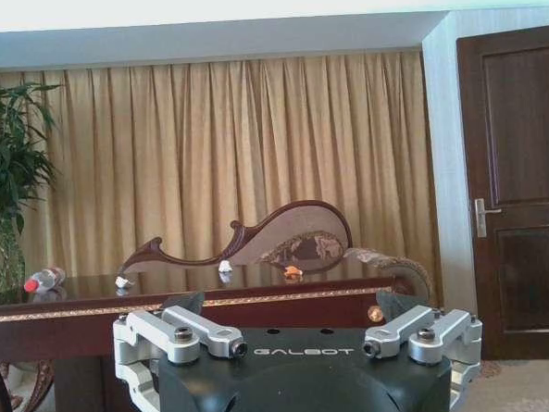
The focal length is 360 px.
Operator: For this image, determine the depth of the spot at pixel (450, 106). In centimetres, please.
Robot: About 246.4cm.
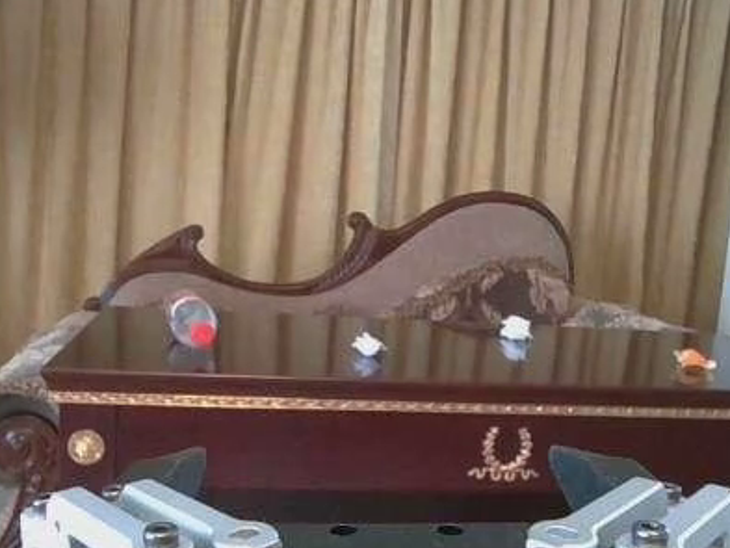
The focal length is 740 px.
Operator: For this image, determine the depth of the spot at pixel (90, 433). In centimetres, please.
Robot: About 87.3cm.
